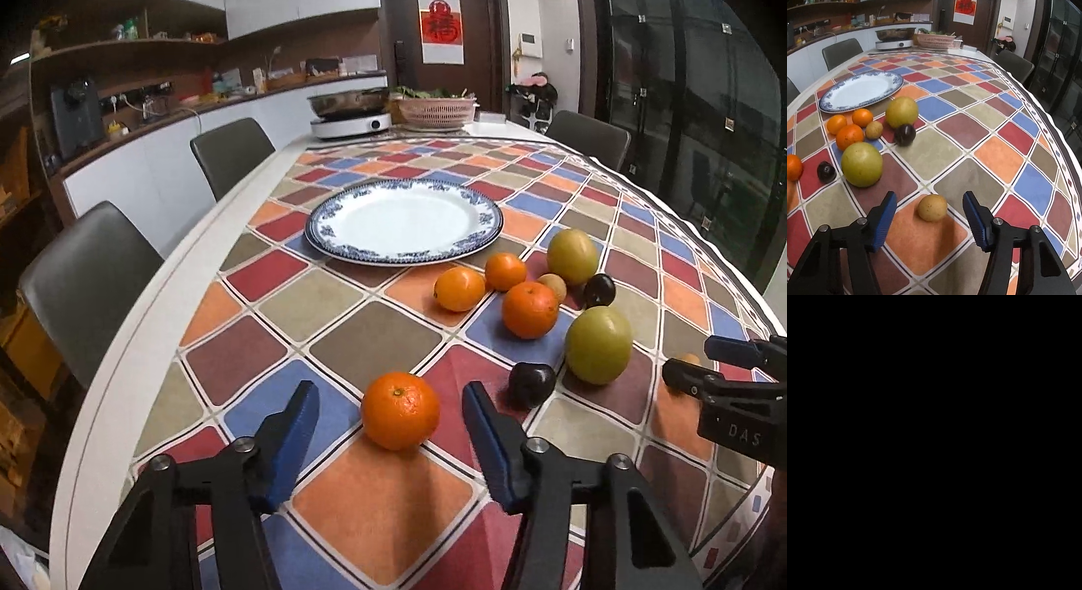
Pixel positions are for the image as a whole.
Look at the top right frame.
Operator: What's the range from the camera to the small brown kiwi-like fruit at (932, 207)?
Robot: 118 millimeters.
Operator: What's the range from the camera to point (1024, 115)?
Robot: 295 millimeters.
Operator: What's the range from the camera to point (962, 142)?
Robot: 206 millimeters.
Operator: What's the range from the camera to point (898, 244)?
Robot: 109 millimeters.
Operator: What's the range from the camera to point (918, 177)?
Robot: 162 millimeters.
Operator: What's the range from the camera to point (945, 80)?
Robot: 361 millimeters.
